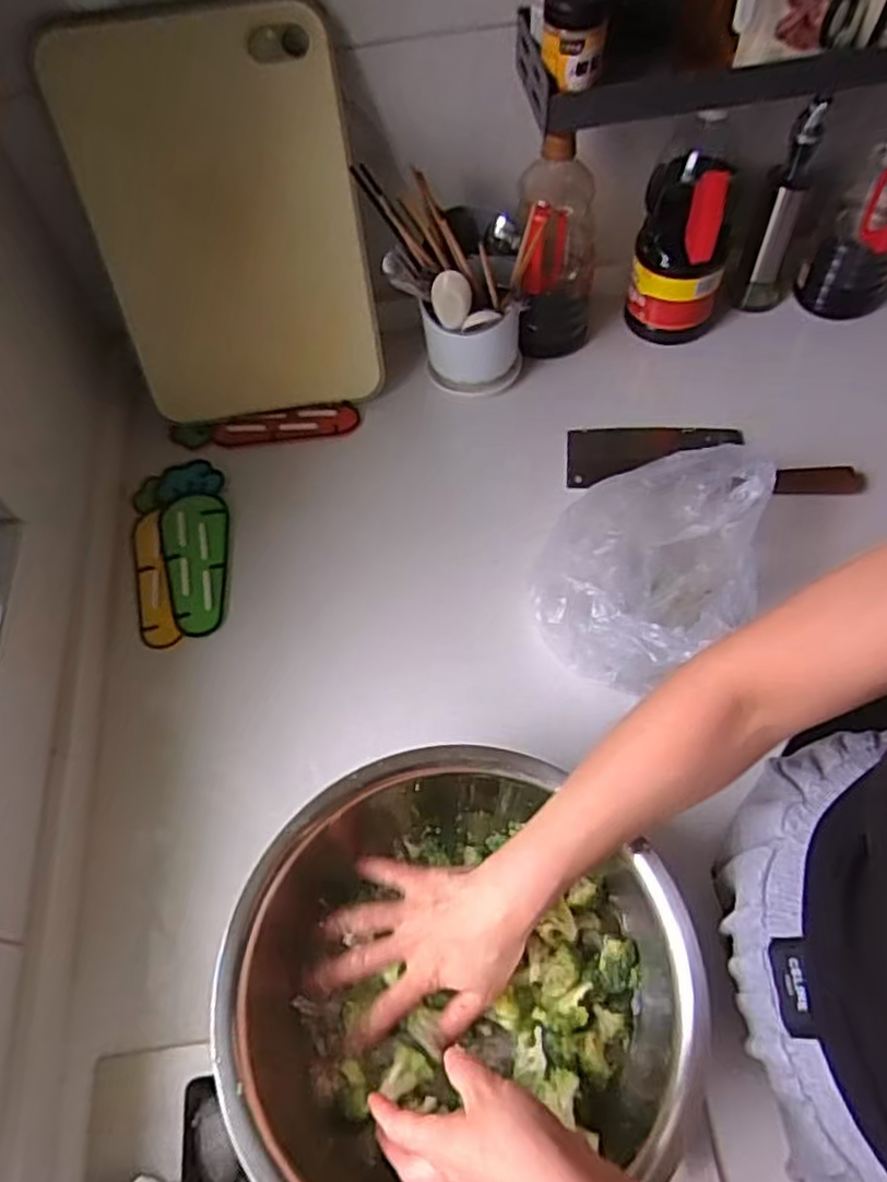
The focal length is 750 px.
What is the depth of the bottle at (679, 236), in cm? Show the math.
Endpoints: (698, 150), (665, 344)
Physical size ≈ 23.2 cm
Size in pixels = √((698 - 665)² + (344 - 150)²) = 197 px
Depth = focal length · physical size / size in pixels = 750 · 23.2 / 197 = 88.3 cm
